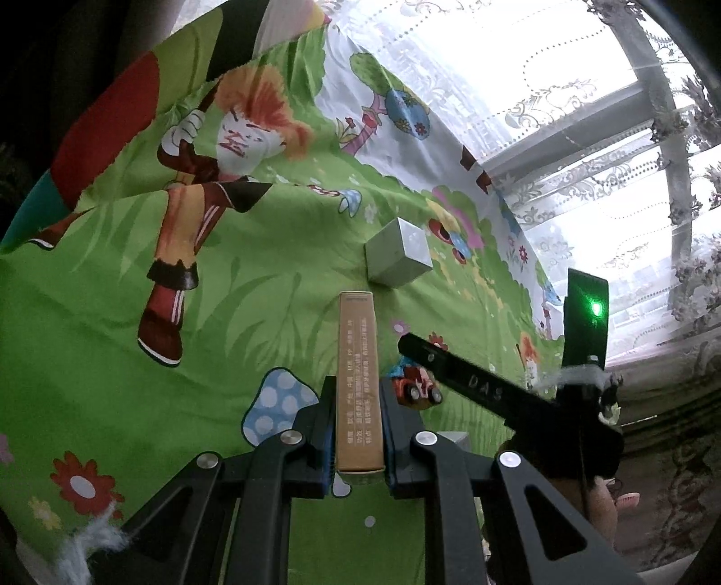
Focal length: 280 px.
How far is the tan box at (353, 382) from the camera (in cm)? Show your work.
Physical size ≈ 1.5 cm
Edges: (337, 382), (379, 382)
Apparent size = 379 − 337 = 42 px
Depth = focal length × physical size ÷ apparent size = 280 × 1.5 ÷ 42 = 10.0 cm
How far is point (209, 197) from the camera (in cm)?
12.6
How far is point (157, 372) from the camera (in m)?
0.097
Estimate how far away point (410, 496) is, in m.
0.066
